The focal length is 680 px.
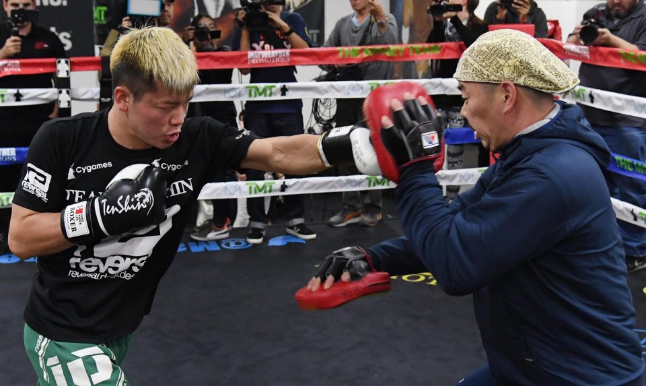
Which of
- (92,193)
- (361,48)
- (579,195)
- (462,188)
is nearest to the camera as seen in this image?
(579,195)

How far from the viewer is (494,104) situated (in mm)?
1578

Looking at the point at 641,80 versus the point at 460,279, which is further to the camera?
the point at 641,80

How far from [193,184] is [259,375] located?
1.31m

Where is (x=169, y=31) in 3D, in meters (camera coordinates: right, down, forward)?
(-0.42, -0.44, 1.87)

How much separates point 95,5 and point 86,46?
1.15 meters

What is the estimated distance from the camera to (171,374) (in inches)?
119

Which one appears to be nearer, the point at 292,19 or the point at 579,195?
the point at 579,195

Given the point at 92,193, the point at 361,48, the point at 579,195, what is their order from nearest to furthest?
the point at 579,195 < the point at 92,193 < the point at 361,48

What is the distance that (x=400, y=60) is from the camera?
479 centimetres

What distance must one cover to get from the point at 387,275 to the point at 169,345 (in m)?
1.83

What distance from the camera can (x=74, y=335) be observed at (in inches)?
73.4

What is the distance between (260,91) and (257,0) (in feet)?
2.10

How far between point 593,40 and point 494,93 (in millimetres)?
3044

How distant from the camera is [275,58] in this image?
468 centimetres

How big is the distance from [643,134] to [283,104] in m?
2.36

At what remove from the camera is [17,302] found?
150 inches

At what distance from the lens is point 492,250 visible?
1.45 m

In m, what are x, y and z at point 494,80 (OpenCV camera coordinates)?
(0.39, -0.25, 1.54)

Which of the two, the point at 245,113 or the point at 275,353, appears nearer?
the point at 275,353

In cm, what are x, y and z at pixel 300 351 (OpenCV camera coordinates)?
(-11, 76, 324)

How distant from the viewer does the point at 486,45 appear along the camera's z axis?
154 cm

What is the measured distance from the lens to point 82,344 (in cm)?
186
